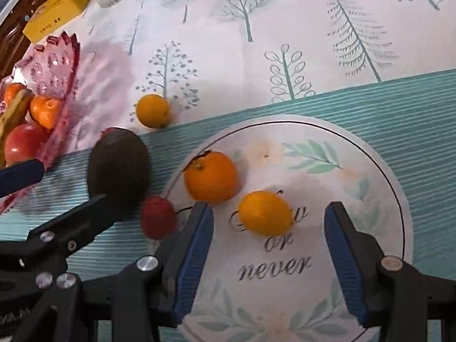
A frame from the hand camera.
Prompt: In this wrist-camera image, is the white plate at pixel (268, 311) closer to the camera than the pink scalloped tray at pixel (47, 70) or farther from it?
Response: closer

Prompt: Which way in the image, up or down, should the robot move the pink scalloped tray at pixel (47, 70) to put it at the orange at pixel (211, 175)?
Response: down

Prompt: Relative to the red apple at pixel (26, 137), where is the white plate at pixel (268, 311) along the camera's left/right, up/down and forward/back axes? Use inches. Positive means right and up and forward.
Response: [10.7, -4.7, -2.6]

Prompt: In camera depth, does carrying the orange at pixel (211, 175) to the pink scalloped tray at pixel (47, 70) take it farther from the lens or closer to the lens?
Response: farther

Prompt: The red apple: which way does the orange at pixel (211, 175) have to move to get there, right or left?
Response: left

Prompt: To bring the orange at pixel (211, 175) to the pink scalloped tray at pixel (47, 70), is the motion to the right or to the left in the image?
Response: left

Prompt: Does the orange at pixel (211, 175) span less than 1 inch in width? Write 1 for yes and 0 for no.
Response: 0

